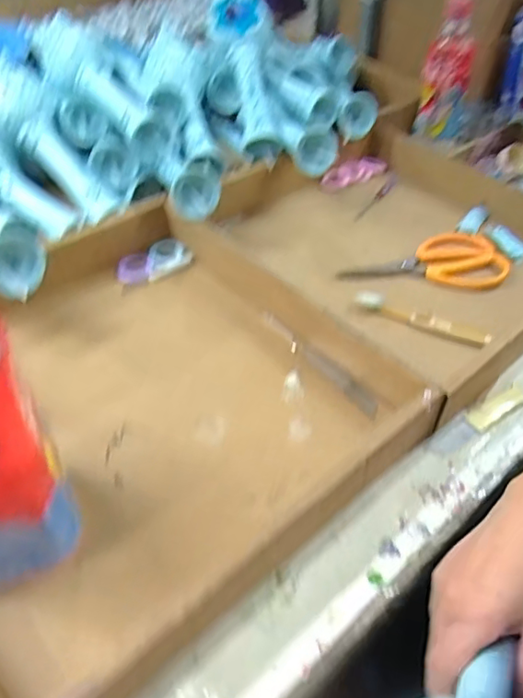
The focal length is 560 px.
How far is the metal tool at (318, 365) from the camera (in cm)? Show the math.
Edge pixels: (263, 314), (378, 411)
Actual size parallel to the image plane ~ 13.9 cm
Apparent size = sqrt((378 - 263)**2 + (411 - 314)**2) = 150 px
Distance = focal length * actual size / apparent size = 560 * 13.9 / 150 = 51.9 cm
